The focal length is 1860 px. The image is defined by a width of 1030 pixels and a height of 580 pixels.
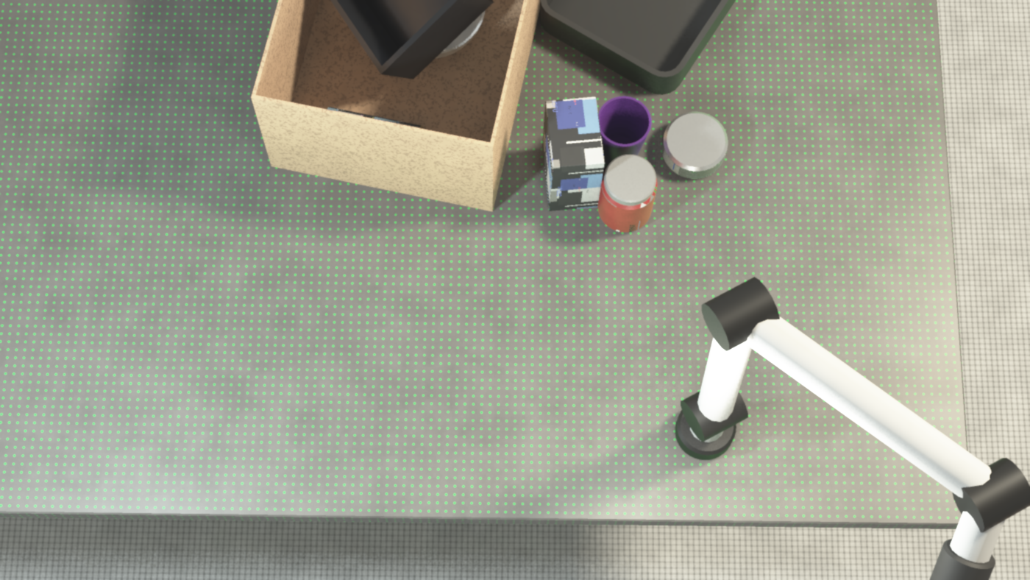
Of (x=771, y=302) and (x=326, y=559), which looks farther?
(x=326, y=559)

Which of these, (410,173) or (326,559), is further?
(326,559)

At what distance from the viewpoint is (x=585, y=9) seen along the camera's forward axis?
2.535m

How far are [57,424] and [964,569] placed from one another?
113.0 centimetres

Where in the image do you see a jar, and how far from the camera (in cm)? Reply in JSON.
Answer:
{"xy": [627, 193], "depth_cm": 233.8}

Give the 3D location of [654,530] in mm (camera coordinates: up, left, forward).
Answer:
(-422, -245, 3260)

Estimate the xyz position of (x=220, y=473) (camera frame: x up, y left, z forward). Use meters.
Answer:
(-0.230, 0.369, 2.328)

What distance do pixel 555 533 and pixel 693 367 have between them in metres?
0.948

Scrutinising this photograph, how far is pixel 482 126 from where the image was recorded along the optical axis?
97.58 inches

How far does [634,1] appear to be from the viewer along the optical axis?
2.540 metres

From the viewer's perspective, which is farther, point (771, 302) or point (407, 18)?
point (407, 18)

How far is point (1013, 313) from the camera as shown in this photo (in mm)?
3396

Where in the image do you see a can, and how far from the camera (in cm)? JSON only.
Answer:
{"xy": [694, 145], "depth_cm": 243.9}

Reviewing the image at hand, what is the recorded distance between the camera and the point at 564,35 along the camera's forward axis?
250.2 centimetres

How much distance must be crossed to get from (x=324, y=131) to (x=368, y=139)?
0.185 ft

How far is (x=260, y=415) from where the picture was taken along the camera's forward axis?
2.352m

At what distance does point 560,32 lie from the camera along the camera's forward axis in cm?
250.2

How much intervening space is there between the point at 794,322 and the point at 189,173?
0.818m

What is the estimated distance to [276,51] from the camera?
91.35 inches
